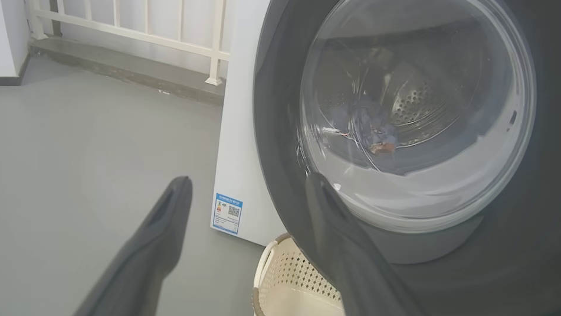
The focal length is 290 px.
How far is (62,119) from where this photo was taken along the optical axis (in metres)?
1.045

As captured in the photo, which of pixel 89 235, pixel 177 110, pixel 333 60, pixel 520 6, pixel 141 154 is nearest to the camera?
pixel 520 6

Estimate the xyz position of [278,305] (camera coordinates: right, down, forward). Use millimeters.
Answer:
(-5, 313, 615)

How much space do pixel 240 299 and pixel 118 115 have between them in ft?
3.036

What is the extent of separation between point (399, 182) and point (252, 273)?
374 millimetres

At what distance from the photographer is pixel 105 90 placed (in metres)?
1.307

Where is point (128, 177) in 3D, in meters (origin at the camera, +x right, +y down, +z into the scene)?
(-0.465, 0.061, 0.848)

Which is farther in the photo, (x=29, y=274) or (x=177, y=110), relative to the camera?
(x=177, y=110)

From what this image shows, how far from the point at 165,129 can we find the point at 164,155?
7.10 inches

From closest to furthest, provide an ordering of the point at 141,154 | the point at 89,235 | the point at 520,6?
the point at 520,6 → the point at 89,235 → the point at 141,154

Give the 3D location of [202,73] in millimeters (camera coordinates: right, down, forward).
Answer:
(-410, -443, 1473)

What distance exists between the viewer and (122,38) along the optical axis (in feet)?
4.713

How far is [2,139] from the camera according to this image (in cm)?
86.8

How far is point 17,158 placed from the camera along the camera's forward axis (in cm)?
80.9

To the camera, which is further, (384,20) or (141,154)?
(141,154)

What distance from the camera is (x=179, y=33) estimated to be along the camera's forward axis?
4.287 feet

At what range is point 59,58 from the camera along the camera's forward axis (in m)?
1.410

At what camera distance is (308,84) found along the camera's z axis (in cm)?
51.8

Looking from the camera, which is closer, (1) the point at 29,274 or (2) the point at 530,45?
(2) the point at 530,45

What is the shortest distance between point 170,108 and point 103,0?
0.634m

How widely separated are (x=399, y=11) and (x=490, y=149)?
0.927 ft

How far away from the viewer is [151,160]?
3.096 ft

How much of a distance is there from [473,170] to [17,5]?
186.6cm
